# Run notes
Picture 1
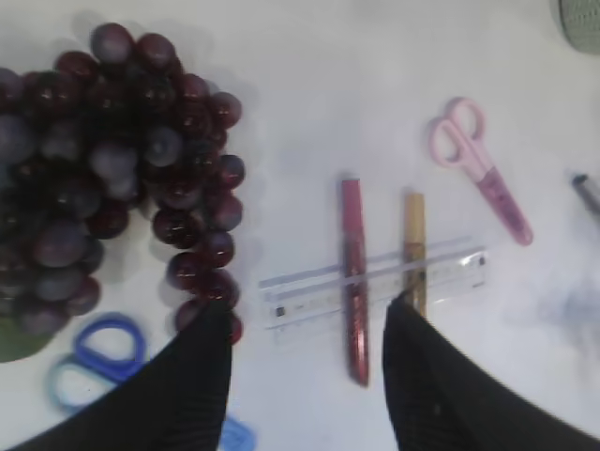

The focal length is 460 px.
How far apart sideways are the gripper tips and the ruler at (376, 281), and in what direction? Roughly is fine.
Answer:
Roughly 5 centimeters right.
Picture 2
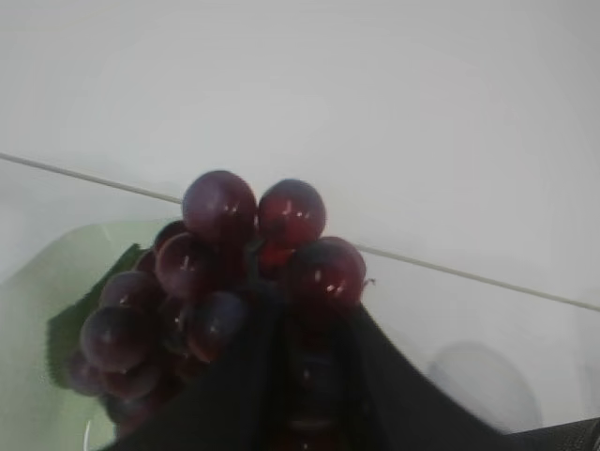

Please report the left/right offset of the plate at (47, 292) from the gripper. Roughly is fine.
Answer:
My estimate is 13 centimeters left.
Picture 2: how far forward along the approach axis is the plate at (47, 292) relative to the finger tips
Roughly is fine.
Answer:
The plate at (47, 292): 10 centimeters.
